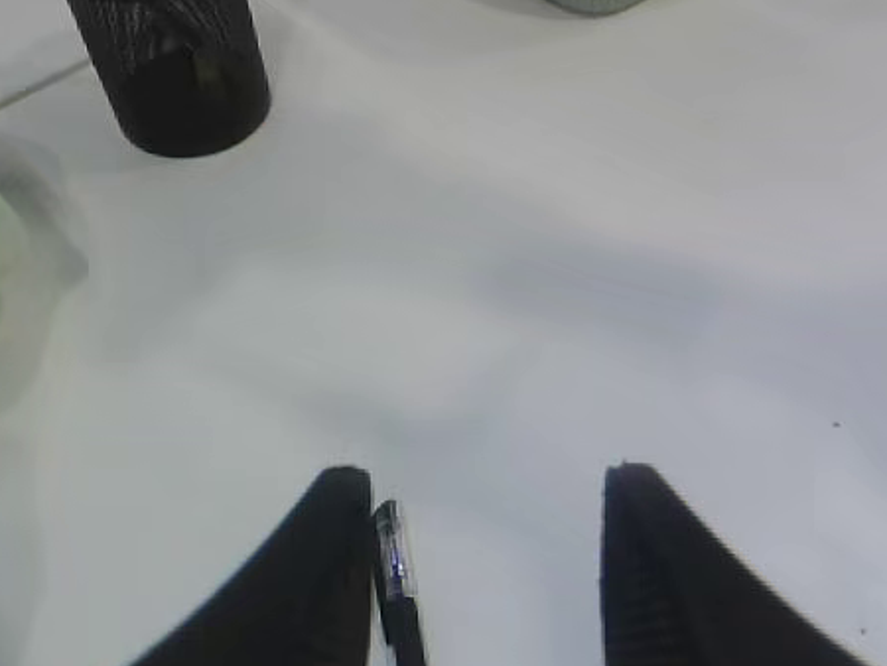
1. What forward advance puts the fingertips level with the pen at pixel (x=395, y=582)? Answer in centimeters.
Approximately 18.8 cm.
2. how much up/down does the arm need to go, in the tool frame, to face the pen at pixel (x=395, y=582) straight on
Answer in centimeters.
Just 15.6 cm down.
3. How far to the side of the end effector does the pen at pixel (x=395, y=582) lie? Answer in centimeters.
Roughly 3.0 cm left.
